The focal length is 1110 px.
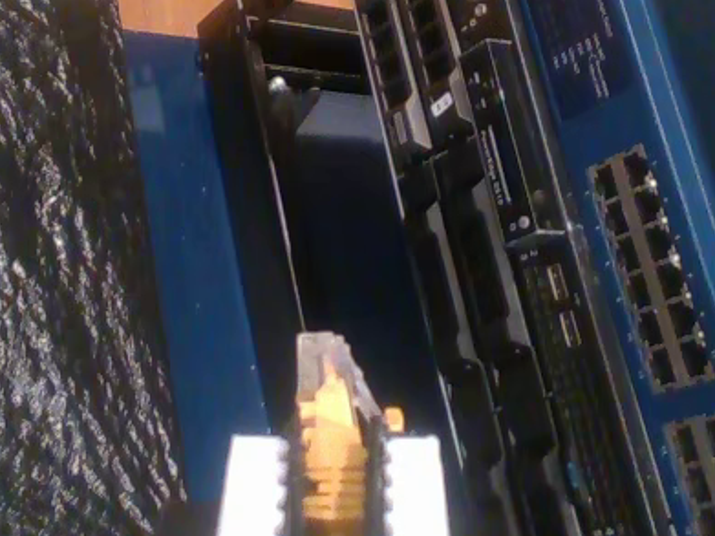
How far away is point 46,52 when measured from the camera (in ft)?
1.63

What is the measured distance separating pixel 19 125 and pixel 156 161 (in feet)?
0.37

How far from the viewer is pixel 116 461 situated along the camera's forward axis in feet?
1.57

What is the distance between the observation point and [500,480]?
44.9 cm

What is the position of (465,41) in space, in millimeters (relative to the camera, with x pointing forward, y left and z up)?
(456, -44, 93)

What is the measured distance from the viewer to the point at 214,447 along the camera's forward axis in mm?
550

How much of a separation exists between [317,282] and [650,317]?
0.730ft

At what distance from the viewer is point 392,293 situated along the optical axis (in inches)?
24.89

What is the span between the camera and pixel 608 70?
16.34 inches

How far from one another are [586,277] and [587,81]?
74mm

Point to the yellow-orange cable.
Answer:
(331, 474)

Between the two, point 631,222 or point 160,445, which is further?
point 160,445

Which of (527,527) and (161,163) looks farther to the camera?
(161,163)

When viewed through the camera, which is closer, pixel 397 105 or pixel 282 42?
pixel 397 105

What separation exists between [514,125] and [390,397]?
21.7 cm

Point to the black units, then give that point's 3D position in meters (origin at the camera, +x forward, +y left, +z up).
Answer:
(478,192), at (0.451, -0.049, 0.030)

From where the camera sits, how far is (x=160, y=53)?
612 mm

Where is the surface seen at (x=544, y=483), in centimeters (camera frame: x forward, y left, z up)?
(43.0, -7.1, -8.2)

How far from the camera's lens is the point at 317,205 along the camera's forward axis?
62.0 cm
